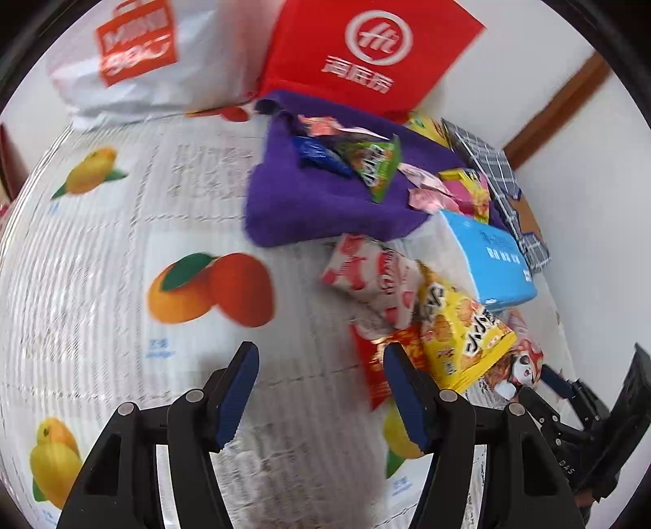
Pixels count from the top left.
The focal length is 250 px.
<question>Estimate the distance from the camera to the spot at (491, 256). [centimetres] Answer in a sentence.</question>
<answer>The depth is 17.9 centimeters.</answer>
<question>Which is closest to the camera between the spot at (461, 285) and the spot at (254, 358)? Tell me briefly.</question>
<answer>The spot at (254, 358), by the look of it.</answer>
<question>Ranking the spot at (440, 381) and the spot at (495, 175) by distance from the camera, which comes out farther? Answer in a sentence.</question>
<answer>The spot at (495, 175) is further away.</answer>
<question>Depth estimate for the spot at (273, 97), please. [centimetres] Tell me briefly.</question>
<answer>21.9 centimeters, roughly.</answer>
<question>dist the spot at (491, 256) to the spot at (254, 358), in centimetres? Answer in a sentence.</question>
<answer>It's about 20.0 centimeters.</answer>
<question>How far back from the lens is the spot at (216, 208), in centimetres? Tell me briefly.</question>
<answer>Roughly 17.1 centimeters from the viewpoint.</answer>
